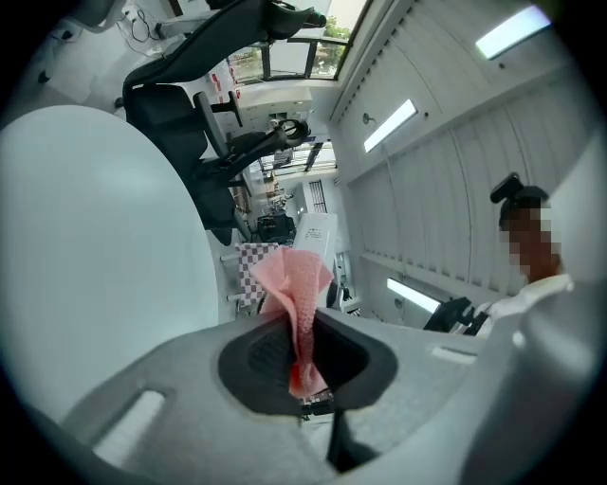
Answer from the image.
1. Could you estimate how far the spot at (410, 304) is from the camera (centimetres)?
215.4 cm.
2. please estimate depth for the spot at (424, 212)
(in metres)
1.661 m.
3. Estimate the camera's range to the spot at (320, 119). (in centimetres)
283.8 cm.
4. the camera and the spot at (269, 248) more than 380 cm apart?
No.
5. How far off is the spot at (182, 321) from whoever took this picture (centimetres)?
20.2 cm.
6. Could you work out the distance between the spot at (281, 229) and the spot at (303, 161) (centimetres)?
221.4 cm.
